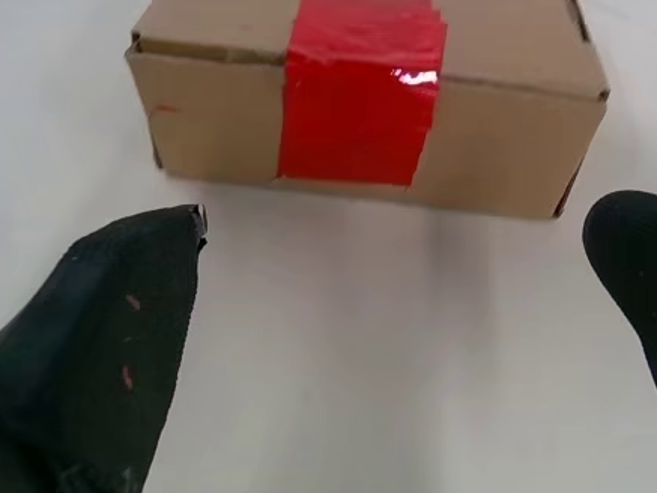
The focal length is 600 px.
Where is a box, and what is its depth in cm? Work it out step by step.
Pixel: (361, 74)
Opposite edges: (132, 42), (606, 97)
Apparent size = sqrt((606 - 132)^2 + (97 - 42)^2) = 477 px
Physical size ≈ 13.6 cm
Distance from the camera = focal length * physical size / apparent size = 600 * 13.6 / 477 = 17.1 cm
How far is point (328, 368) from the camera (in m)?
0.160
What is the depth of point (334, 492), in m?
0.138
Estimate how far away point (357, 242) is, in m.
0.191
